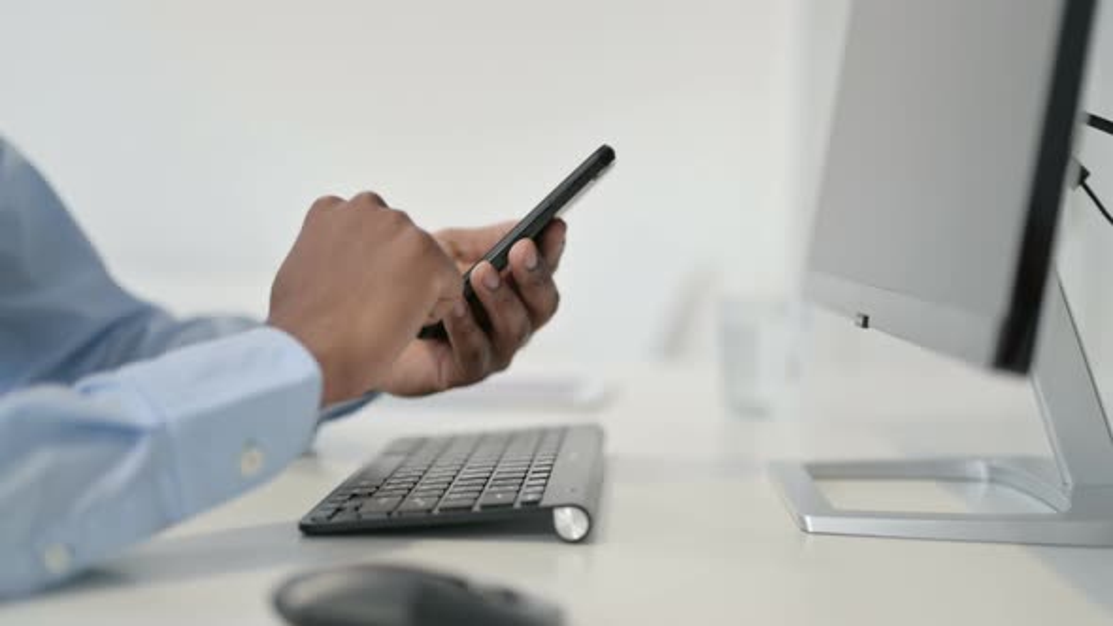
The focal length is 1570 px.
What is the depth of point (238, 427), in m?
0.68
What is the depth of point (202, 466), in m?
0.67
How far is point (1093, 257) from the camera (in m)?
0.95
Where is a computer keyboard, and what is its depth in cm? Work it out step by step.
Location: (472, 481)
Edges: (302, 519), (600, 466)
Apparent size = sqrt((600 - 302)^2 + (519 - 466)^2) = 303 px
True size ≈ 14.9 cm
Depth = focal length * true size / apparent size = 1570 * 14.9 / 303 = 77.2 cm
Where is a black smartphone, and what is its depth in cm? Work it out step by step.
Location: (531, 229)
Edges: (429, 338), (608, 146)
Apparent size = sqrt((608 - 429)^2 + (338 - 146)^2) = 262 px
True size ≈ 14.5 cm
Depth = focal length * true size / apparent size = 1570 * 14.5 / 262 = 86.9 cm
